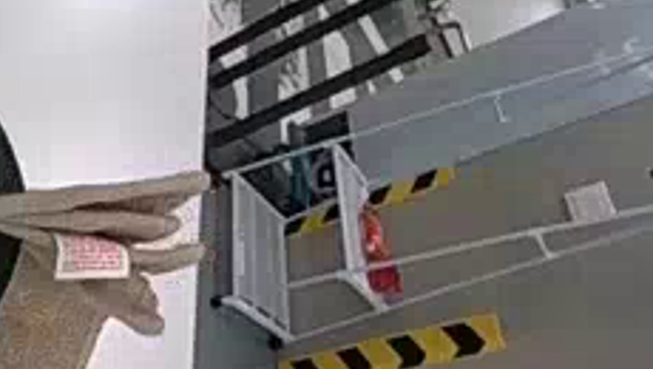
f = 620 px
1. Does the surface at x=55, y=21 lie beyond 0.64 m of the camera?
No
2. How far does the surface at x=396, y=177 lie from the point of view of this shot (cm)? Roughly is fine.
251 cm
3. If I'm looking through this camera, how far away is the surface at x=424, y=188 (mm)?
2402 mm
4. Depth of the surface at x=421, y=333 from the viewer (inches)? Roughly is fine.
83 in
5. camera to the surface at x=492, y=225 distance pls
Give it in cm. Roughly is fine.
220 cm
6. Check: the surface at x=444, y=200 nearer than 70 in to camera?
No
